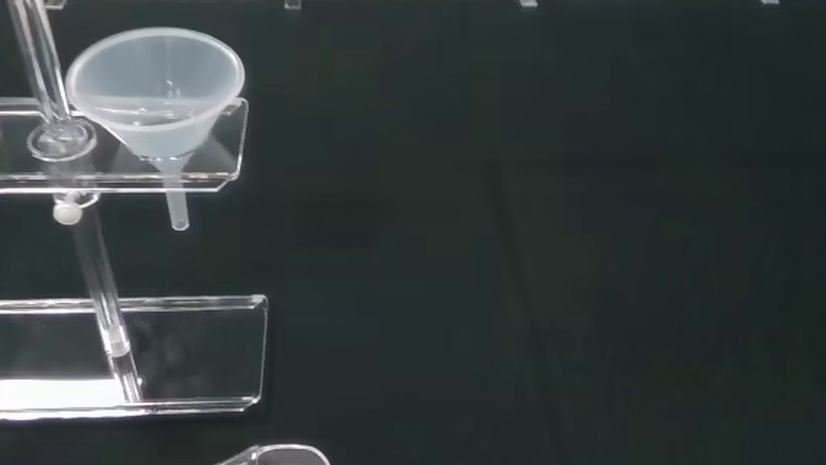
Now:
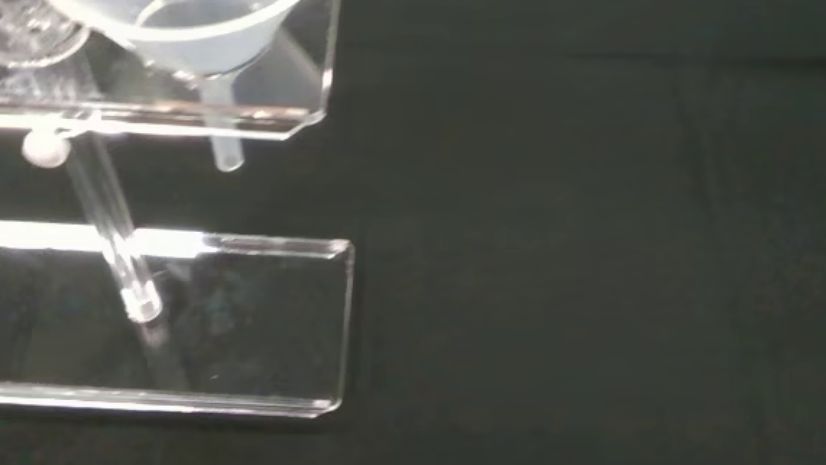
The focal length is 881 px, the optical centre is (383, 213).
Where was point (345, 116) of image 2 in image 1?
[260, 216]
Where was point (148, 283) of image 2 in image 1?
[121, 328]
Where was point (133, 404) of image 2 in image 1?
[107, 412]
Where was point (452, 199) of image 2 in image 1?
[338, 266]
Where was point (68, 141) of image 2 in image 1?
[81, 210]
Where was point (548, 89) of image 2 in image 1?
[407, 192]
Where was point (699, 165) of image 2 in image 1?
[512, 236]
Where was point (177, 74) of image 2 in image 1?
[148, 159]
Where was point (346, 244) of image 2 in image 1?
[262, 297]
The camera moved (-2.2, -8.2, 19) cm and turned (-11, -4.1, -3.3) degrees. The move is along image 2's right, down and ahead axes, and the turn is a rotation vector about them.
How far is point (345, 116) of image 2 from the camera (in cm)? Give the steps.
Match in image 1: (260, 216)
Lens distortion: small
Corrected for the turn = (260, 216) rotated by (11, 4.1, 3.3) degrees = (327, 40)
Parallax in y = 40 - 116 = -76 px
Pixels from centre = 40 - 213 = -173 px
Depth = (focal length · move down - pixels from centre · move ahead) / parallax = (881 · (-8.2) - (-173) · 19) / (-76) = (-7224.2 - (-3287)) / (-76) = -3937.2 / (-76) = 51.8 cm
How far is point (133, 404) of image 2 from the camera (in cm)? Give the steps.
Match in image 1: (107, 412)
Lens distortion: small
Corrected for the turn = (107, 412) rotated by (11, 4.1, 3.3) degrees = (175, 224)
Parallax in y = 224 - 404 = -180 px
Pixels from centre = 224 - 213 = 11 px
Depth = (focal length · move down - pixels from centre · move ahead) / parallax = (881 · (-8.2) - 11 · 19) / (-180) = (-7224.2 - 209) / (-180) = -7433.2 / (-180) = 41.3 cm
